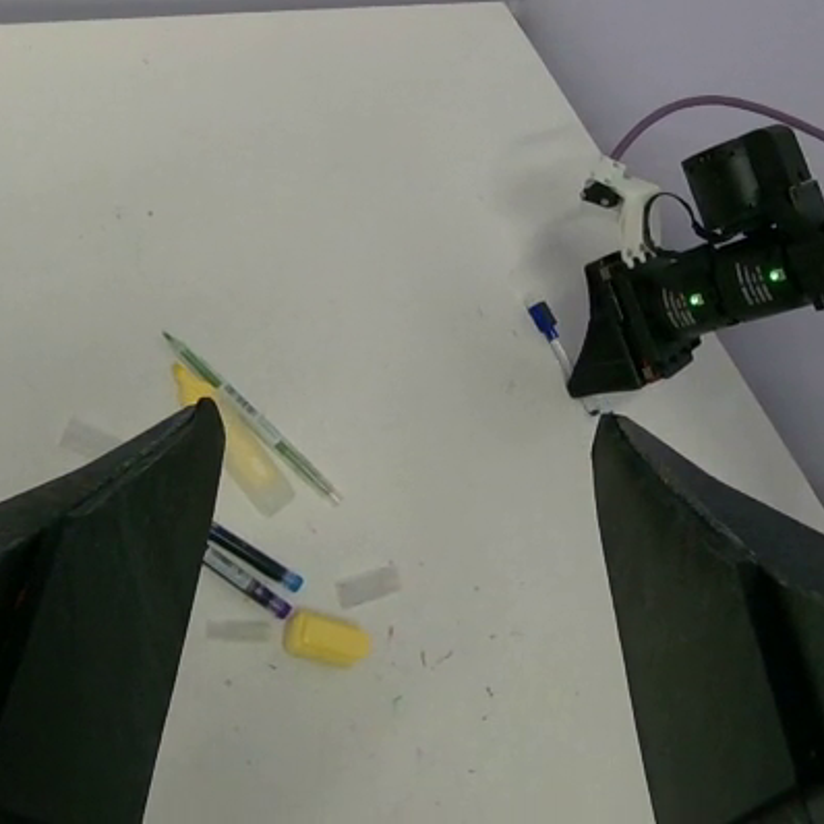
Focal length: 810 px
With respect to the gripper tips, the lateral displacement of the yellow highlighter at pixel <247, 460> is 10.9 cm left.
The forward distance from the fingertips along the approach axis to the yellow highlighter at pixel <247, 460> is 16.2 cm.
